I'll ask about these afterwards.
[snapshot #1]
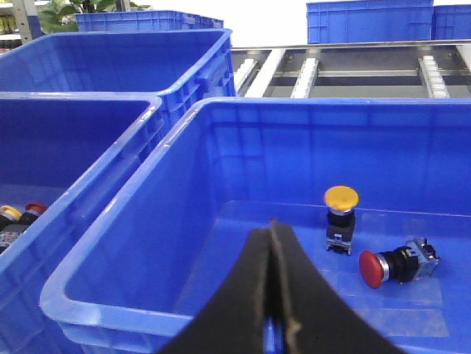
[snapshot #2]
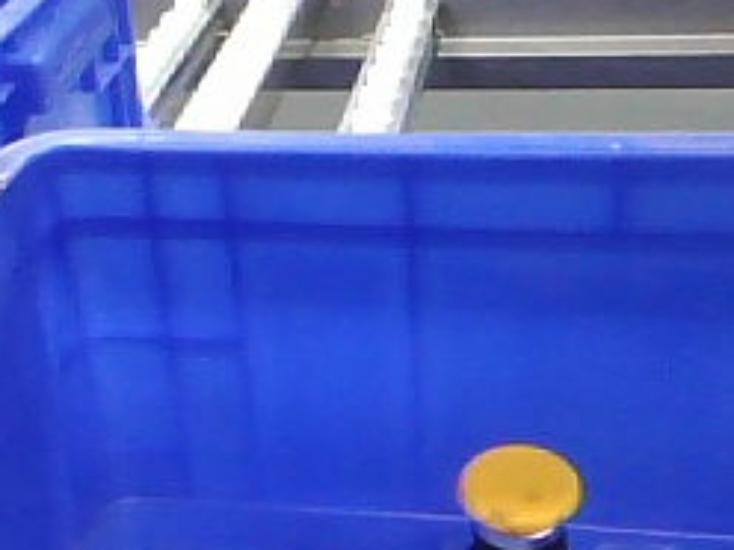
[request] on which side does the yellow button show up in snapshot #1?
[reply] right
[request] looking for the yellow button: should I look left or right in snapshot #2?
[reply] right
